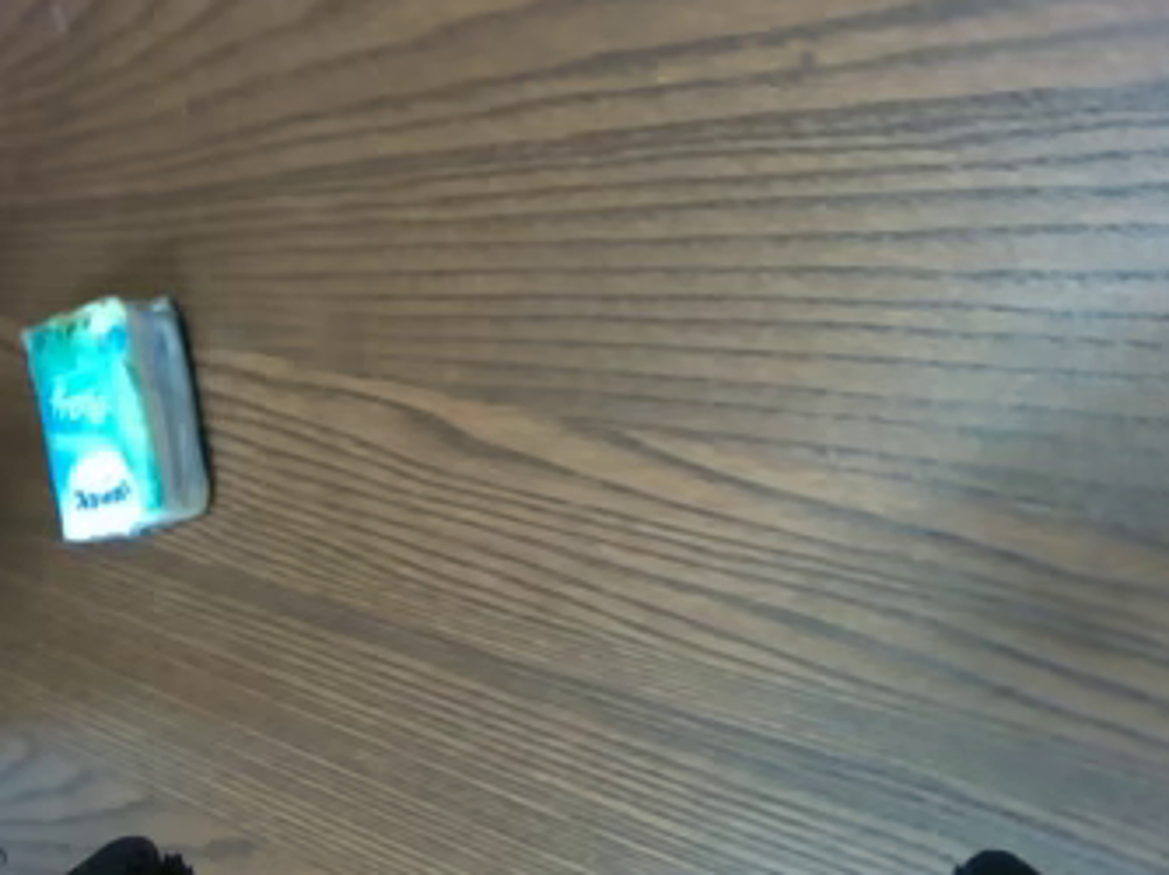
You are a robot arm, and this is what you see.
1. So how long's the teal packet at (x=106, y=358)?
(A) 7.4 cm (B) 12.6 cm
A
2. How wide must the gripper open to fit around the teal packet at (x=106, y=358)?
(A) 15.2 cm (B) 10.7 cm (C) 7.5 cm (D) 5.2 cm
D
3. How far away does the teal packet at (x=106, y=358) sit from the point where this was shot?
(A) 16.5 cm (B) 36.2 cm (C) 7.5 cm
B
